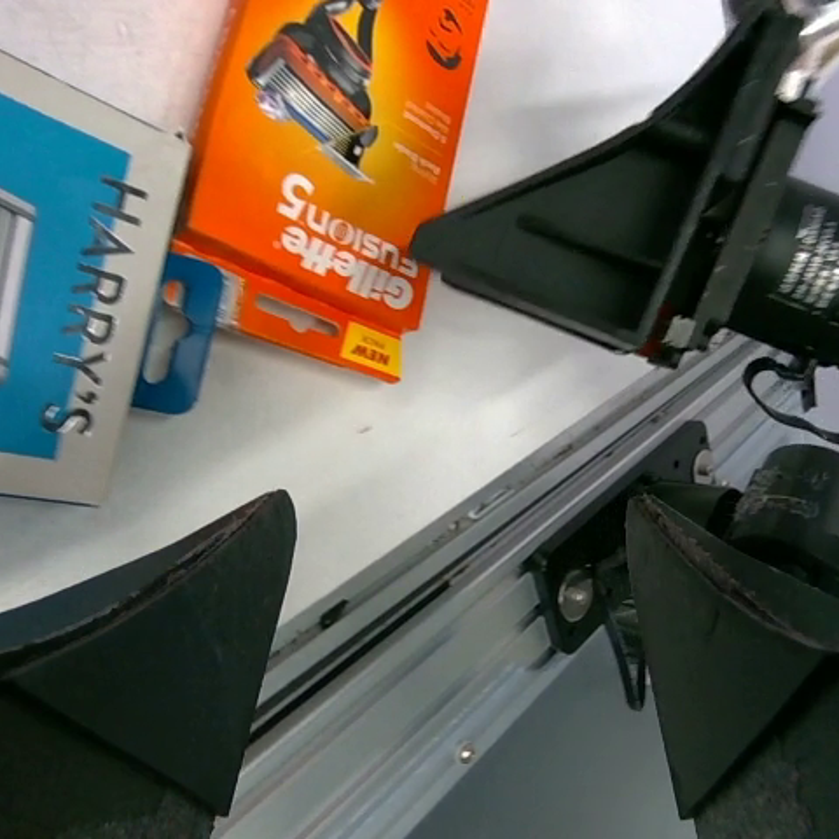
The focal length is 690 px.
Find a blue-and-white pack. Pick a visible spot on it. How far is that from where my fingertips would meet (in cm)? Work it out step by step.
Where the fingertips would meet: at (462, 506), depth ≈ 14.9 cm
Blue-and-white pack: at (56, 187), depth ≈ 18.4 cm
Ahead = object depth − fingertip depth = 18.4 − 14.9 = 3.5 cm
Right of the fingertips ≈ -11.1 cm
Down from the fingertips ≈ -8.2 cm
Total distance = √(ahead² + right² + down²) = √(3.5² + (-11.1)² + (-8.2)²) = 14.2 cm
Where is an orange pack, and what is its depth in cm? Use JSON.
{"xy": [336, 100], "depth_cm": 25.5}
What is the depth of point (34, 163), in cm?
18.0
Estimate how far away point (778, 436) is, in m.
0.622
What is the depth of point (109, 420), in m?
0.196
